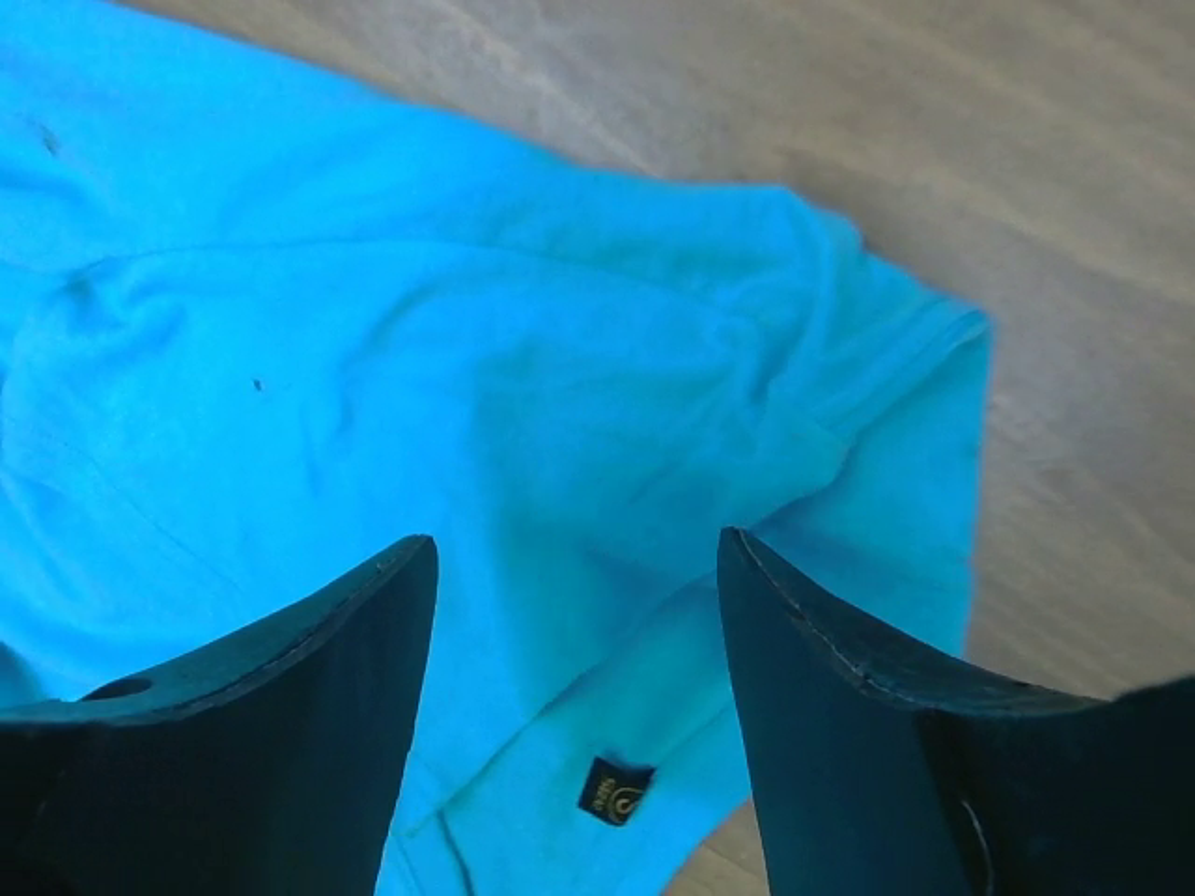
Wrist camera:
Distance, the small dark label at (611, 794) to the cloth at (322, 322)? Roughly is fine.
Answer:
15 cm
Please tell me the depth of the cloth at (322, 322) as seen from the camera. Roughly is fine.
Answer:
19 cm
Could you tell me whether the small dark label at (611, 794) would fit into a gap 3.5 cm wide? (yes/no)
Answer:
yes
